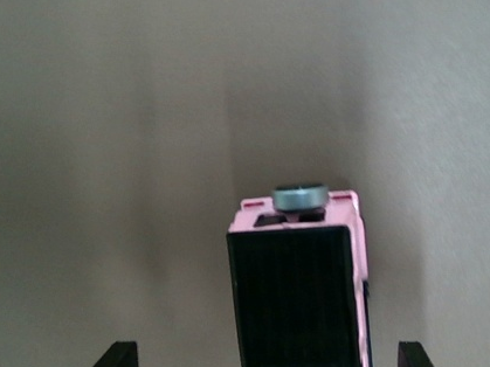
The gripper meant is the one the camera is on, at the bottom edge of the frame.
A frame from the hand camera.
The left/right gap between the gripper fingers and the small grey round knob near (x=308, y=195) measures 0.014 m to the right.
